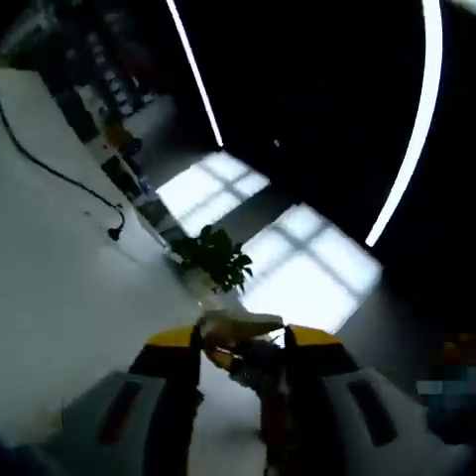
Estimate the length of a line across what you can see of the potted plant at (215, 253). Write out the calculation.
Real size: about 26.5 cm
Opposite edges: (199, 278), (228, 235)
Size in pixels = sqrt((228 - 199)^2 + (278 - 235)^2) = 52 px
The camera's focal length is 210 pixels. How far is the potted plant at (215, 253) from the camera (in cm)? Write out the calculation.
Depth = focal length * real size / size in pixels = 210 * 26.5 / 52 = 107.0 cm
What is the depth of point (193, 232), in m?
3.346
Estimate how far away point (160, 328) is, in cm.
36.1
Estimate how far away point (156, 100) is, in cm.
373.1
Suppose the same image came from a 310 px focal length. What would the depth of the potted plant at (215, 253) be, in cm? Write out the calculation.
Depth = focal length * real size / size in pixels = 310 * 26.5 / 52 = 158.0 cm
